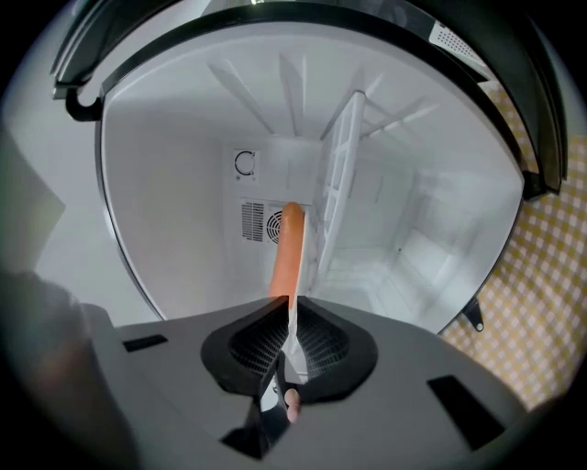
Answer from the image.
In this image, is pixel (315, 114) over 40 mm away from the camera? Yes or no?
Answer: yes
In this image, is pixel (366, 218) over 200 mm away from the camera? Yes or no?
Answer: yes
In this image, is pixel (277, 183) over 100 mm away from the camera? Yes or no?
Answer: yes
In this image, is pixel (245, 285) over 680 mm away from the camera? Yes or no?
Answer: no
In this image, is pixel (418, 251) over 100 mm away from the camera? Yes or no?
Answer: yes
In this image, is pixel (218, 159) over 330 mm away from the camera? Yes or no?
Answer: no
